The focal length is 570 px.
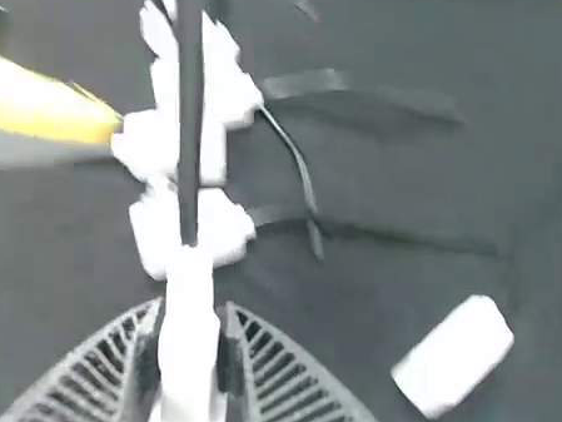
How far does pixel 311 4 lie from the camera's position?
1.225 feet

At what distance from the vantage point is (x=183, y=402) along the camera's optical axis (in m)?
0.116

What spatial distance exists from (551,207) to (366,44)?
14.2 centimetres

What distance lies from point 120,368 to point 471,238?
23.4 cm

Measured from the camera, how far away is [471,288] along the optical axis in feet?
0.939

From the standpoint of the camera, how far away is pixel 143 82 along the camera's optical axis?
33.1cm

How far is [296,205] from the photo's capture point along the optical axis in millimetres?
299

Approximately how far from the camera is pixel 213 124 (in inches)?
12.37

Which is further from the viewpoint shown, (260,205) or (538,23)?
(538,23)

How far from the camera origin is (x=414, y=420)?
0.252 m

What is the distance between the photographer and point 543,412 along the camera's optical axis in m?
0.260

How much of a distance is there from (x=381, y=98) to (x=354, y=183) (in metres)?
0.062

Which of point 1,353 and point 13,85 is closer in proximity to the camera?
point 13,85

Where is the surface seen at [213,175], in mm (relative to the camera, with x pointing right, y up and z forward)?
(-36, 19, 302)

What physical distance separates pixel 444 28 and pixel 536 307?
7.24 inches

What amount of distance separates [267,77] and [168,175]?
9.1 cm

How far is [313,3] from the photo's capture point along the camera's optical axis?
1.228 ft

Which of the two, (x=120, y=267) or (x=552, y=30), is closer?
(x=120, y=267)

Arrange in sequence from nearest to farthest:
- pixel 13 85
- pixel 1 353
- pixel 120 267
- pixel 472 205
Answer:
pixel 13 85, pixel 1 353, pixel 120 267, pixel 472 205

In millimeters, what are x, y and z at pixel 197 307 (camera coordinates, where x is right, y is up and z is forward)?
(-18, -21, 121)

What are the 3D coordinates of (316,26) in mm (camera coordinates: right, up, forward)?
(21, 115, 364)

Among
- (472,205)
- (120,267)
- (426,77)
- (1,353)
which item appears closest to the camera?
(1,353)

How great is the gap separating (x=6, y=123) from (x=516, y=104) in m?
0.304
